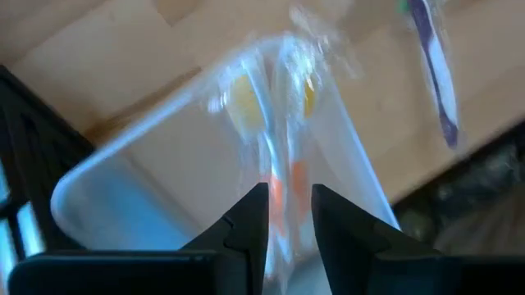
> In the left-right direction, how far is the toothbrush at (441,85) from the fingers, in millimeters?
The lateral move that lines the hand up with the toothbrush at (441,85) is 126 mm right.
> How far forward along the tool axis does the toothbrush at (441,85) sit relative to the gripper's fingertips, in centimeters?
Only counting the approach direction, the toothbrush at (441,85) is forward of the fingertip plane by 11.0 cm.
